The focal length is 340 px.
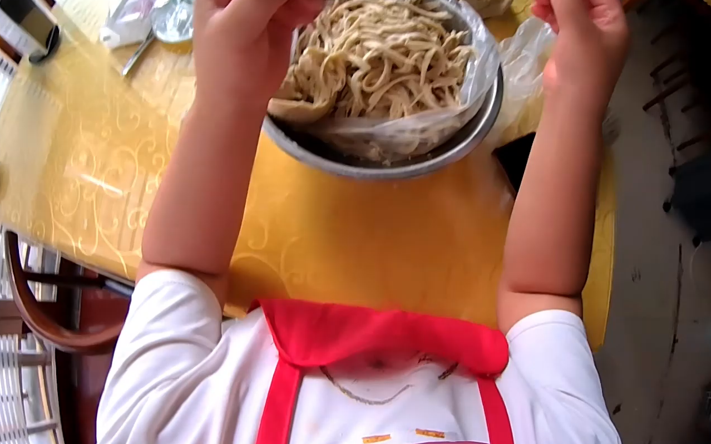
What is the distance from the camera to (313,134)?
0.366m

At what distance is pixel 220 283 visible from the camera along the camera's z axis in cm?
32.6

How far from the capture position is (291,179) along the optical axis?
15.42 inches

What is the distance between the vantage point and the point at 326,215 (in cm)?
38.6

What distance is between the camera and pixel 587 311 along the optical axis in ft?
1.233

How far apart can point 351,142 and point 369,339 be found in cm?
20.0

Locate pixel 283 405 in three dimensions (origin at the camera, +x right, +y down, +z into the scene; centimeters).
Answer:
(-4.7, 11.7, 19.3)

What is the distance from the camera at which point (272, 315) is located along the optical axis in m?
0.274

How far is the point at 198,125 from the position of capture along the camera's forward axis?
0.205 metres

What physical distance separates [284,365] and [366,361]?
0.068 m

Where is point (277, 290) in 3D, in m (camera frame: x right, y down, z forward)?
(-0.088, 0.077, 0.373)

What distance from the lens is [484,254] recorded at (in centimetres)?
38.2

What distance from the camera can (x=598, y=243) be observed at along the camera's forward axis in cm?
38.9

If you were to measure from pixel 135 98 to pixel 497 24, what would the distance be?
56.9cm

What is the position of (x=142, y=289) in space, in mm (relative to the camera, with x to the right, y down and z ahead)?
(-182, 58, 245)
